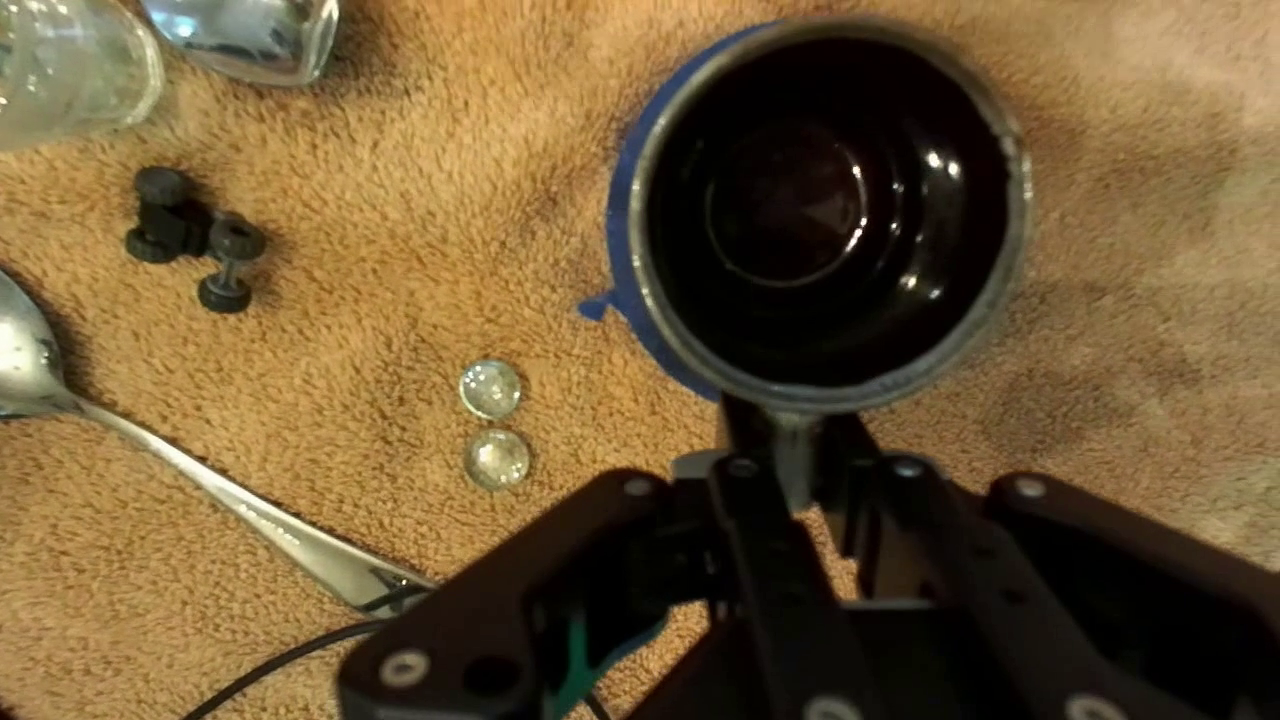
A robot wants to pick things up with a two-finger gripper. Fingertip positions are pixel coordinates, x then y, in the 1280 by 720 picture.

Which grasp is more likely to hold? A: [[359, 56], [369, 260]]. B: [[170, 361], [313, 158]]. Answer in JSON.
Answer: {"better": "B", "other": "misses"}

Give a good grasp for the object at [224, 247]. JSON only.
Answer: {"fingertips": [[236, 355], [250, 167]]}

